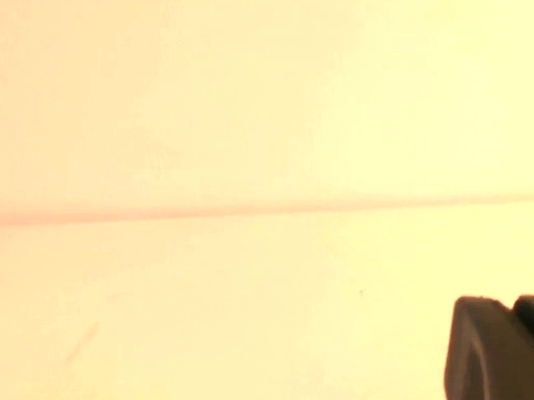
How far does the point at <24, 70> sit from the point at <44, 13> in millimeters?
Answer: approximately 71 millimetres
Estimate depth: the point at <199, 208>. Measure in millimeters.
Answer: approximately 803 millimetres
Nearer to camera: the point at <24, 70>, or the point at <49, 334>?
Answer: the point at <49, 334>
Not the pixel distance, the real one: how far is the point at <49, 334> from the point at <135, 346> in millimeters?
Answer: approximately 84 millimetres
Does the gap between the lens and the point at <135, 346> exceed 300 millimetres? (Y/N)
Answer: Y
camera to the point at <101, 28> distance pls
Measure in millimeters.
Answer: approximately 712 millimetres
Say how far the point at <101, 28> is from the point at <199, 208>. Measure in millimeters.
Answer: approximately 243 millimetres
